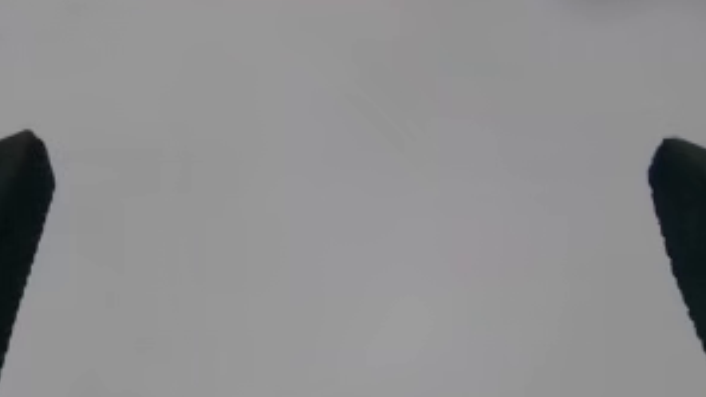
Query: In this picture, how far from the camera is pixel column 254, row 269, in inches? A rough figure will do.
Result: 11 inches
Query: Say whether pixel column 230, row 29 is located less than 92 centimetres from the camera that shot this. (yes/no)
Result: yes
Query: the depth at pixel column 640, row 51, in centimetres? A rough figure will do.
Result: 42 centimetres
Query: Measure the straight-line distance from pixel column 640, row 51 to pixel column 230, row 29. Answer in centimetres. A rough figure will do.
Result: 22 centimetres
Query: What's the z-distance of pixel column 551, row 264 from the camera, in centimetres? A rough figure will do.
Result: 31 centimetres
